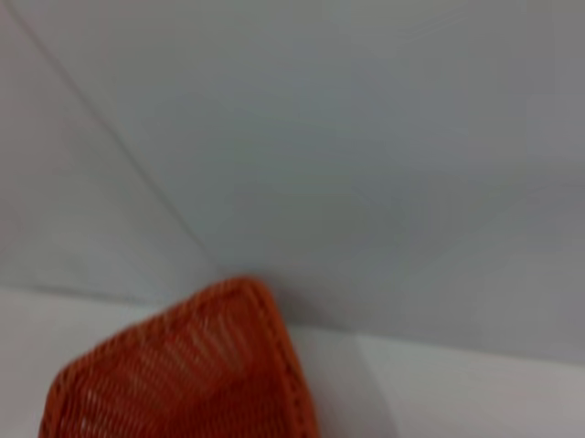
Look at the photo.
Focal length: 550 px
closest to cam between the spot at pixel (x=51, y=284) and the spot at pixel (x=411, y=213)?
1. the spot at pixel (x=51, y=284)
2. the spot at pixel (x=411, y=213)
2
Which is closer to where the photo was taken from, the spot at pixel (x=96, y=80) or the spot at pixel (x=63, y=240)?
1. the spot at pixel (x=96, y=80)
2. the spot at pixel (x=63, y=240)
1
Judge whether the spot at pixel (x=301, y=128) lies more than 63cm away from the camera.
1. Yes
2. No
2
